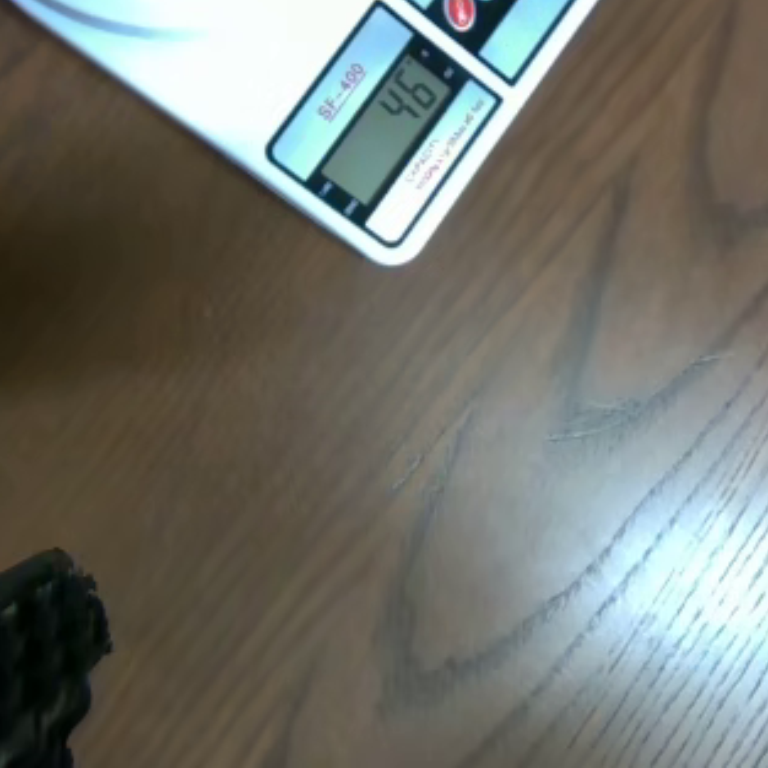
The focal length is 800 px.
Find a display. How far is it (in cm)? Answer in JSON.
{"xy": [413, 94], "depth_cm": 27.7}
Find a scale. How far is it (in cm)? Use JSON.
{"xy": [349, 52], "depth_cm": 27.1}
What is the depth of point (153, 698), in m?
0.27
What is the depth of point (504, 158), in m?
0.30
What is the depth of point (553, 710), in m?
0.29
